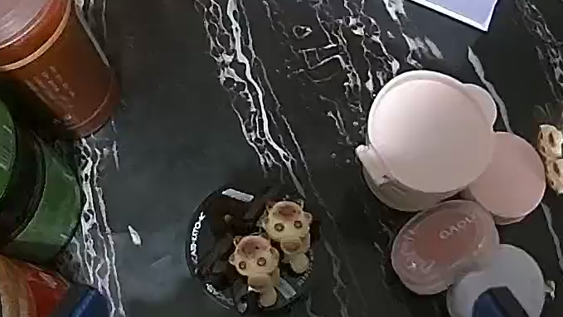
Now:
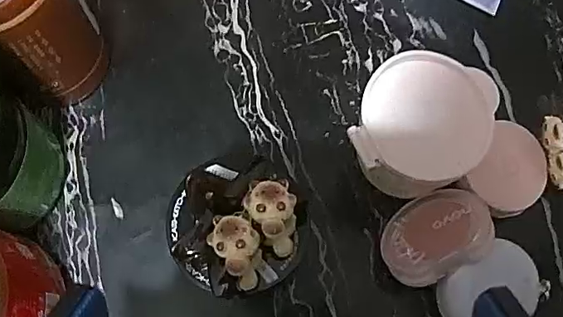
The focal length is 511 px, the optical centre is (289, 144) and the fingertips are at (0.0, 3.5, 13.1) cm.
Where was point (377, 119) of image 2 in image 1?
[384, 138]
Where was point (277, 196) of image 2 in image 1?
[293, 215]
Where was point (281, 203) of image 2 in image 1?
[298, 222]
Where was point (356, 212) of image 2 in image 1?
[365, 228]
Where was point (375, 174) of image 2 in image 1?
[383, 190]
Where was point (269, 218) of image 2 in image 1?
[287, 236]
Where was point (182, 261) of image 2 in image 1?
[203, 282]
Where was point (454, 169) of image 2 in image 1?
[459, 181]
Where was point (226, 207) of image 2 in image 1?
[244, 228]
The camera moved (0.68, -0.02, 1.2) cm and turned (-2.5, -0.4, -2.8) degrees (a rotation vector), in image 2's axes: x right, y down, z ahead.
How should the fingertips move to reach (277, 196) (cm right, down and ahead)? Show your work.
In image 1: (293, 215)
Lens distortion: small
Corrected for the turn = (293, 215) rotated by (2.5, 0.4, 2.8) degrees = (294, 193)
Parallax in x = 294 − 277 = 17 px
Pixels from centre = 294 − 289 = 5 px
Depth = (focal length × move right − pixels from centre × move ahead) / parallax = (511 × 0.68 − 5 × 1.2) / 17 = (347.48 − 6) / 17 = 341.48 / 17 = 20.1 cm
Right of the camera = (x − centre x) × depth / focal length = (277 − 289) × 20.1 / 511 = -0.5 cm
Down from the camera = (y − centre y) × depth / focal length = (196 − 144) × 20.1 / 511 = 2.0 cm
Offset = (right, down, depth) − fingertips = (-0.5, 2.0, 20.1) − (0.0, 3.5, 13.1) = (-0.5, -1.5, 7.0) cm
Between the fingers? no
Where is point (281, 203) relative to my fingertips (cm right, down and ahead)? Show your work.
In image 1: (298, 222)
Lens distortion: small
Corrected for the turn = (298, 222) rotated by (2.5, 0.4, 2.8) degrees = (298, 200)
Parallax in x = 298 − 281 = 17 px
Pixels from centre = 298 − 289 = 9 px
Depth = (focal length × move right − pixels from centre × move ahead) / parallax = (511 × 0.68 − 9 × 1.2) / 17 = (347.48 − 10.8) / 17 = 336.68 / 17 = 19.8 cm
Right of the camera = (x − centre x) × depth / focal length = (281 − 289) × 19.8 / 511 = -0.3 cm
Down from the camera = (y − centre y) × depth / focal length = (203 − 144) × 19.8 / 511 = 2.3 cm
Offset = (right, down, depth) − fingertips = (-0.3, 2.3, 19.8) − (0.0, 3.5, 13.1) = (-0.3, -1.2, 6.7) cm
Between the fingers? no
